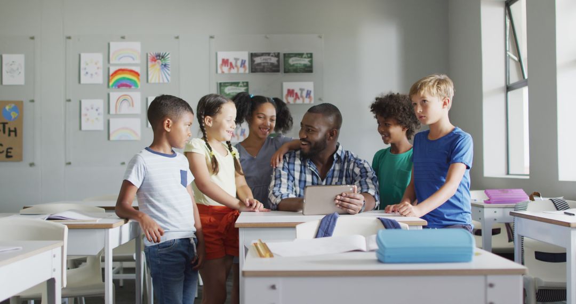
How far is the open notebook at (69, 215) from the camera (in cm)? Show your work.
Edges: (43, 216), (101, 217)
True size ≈ 26.8 cm
Size in the image = √((101 − 43)² + (217 − 216)²) = 58 px
Focal length ≈ 510 px
Depth = focal length × true size ÷ size in the image = 510 × 26.8 ÷ 58 = 235.7 cm
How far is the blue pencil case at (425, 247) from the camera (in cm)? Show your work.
Edges: (377, 246), (475, 244)
True size ≈ 24.6 cm
Size in the image = √((475 − 377)² + (246 − 244)²) = 98 px
Depth = focal length × true size ÷ size in the image = 510 × 24.6 ÷ 98 = 128.0 cm
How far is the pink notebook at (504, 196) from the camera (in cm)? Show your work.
Edges: (486, 196), (528, 196)
True size ≈ 28.6 cm
Size in the image = 528 − 486 = 42 px
Depth = focal length × true size ÷ size in the image = 510 × 28.6 ÷ 42 = 347.3 cm
